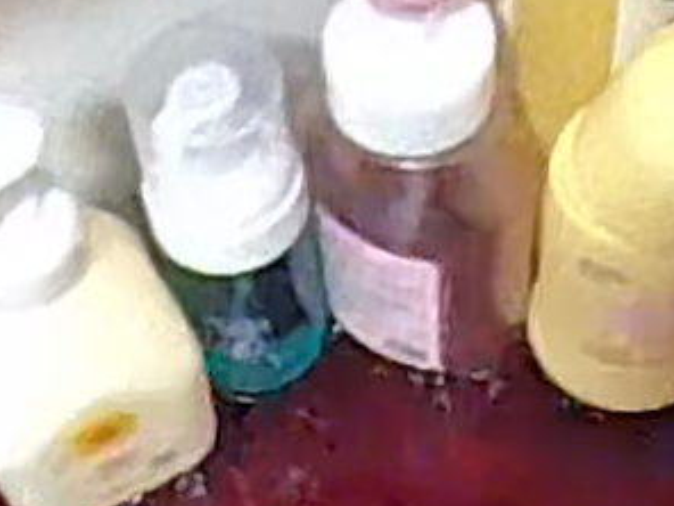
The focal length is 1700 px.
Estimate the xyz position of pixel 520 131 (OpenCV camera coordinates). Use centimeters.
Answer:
(5.4, -3.6, 49.9)

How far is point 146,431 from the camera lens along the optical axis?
1.631 feet

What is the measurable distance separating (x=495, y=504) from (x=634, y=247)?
0.14m

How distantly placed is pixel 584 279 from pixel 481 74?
7.0cm

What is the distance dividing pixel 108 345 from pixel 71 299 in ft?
0.07

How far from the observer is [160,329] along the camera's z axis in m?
0.48

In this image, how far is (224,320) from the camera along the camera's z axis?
20.79 inches

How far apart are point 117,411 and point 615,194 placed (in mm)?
155

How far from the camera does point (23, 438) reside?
470mm

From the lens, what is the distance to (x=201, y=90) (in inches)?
17.52

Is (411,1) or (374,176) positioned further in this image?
(374,176)

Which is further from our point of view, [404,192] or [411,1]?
[404,192]

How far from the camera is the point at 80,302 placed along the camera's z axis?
45.5 cm

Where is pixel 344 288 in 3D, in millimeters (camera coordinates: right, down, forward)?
(3, 11, 541)

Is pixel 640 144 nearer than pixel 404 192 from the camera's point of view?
Yes

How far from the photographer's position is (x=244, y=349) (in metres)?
0.53

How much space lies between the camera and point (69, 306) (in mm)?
452

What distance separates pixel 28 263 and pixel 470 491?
189mm

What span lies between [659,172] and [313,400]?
17.8cm

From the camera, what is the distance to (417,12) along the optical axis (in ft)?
1.40

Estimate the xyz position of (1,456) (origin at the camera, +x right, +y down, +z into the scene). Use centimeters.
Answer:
(-9.4, 5.7, 47.9)
